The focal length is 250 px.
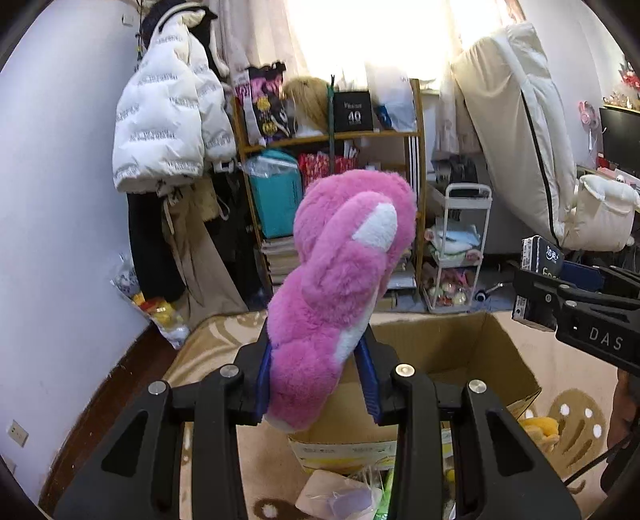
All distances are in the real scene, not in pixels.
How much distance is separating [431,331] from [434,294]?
0.76 m

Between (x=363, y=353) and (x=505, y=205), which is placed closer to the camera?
(x=363, y=353)

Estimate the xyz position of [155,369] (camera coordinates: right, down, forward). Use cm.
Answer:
(-75.8, 51.0, 89.6)

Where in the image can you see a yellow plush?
(538,426)

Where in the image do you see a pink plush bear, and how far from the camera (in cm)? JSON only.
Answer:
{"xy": [340, 288], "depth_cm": 8.2}

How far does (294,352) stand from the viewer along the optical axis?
8.6cm

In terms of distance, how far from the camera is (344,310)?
85mm

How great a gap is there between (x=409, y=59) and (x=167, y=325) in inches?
59.80

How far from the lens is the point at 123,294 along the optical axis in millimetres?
754

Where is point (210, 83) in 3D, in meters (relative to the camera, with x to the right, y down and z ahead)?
(-0.365, -0.611, 0.627)

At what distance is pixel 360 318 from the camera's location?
88 mm

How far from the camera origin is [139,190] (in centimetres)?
55.1

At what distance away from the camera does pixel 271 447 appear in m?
0.24

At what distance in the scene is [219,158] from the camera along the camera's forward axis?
0.74m

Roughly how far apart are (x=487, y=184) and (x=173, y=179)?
1.35m

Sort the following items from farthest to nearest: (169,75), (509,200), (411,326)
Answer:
(509,200) > (169,75) > (411,326)

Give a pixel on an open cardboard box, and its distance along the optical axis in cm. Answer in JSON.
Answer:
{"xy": [504, 356], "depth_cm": 21.2}

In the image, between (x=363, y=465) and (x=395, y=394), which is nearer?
(x=395, y=394)

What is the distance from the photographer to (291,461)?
0.22 meters

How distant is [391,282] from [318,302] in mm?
1018
